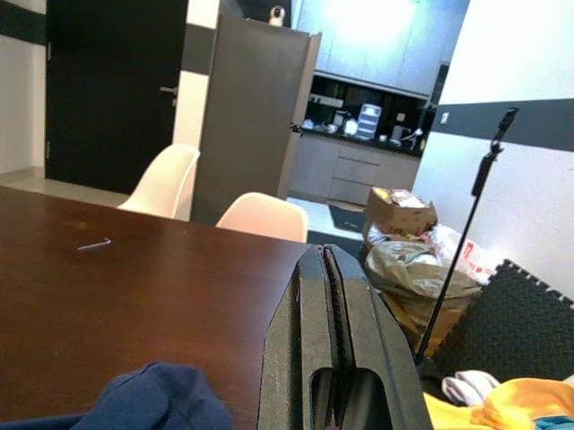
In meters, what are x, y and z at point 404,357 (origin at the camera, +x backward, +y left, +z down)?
(-0.072, -0.023, 0.030)

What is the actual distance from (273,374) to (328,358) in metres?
0.011

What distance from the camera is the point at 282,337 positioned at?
7.6cm

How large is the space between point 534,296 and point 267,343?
139.2 cm

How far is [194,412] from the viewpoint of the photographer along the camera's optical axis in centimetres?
24.9

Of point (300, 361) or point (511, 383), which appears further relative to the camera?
point (511, 383)

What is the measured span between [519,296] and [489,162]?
1.556 feet

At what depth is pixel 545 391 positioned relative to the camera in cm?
40.2

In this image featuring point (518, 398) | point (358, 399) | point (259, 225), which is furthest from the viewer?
point (259, 225)

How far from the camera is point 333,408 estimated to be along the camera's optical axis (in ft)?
0.232

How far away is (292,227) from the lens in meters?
0.878

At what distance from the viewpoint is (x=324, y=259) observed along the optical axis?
0.096 m

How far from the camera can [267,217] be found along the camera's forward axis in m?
0.904

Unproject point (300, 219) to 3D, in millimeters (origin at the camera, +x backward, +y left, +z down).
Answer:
(-877, -29, 22)

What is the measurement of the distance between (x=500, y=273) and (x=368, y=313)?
1.494 m

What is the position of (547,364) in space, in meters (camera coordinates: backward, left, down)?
(-1.051, -0.752, 0.445)

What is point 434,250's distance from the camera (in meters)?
1.736

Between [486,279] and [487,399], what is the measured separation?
4.032ft

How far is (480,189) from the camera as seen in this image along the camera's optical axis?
3.889 feet

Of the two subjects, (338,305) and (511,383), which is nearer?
(338,305)

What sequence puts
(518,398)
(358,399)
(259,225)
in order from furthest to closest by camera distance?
(259,225) → (518,398) → (358,399)

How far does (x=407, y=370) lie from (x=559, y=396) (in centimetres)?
45.6
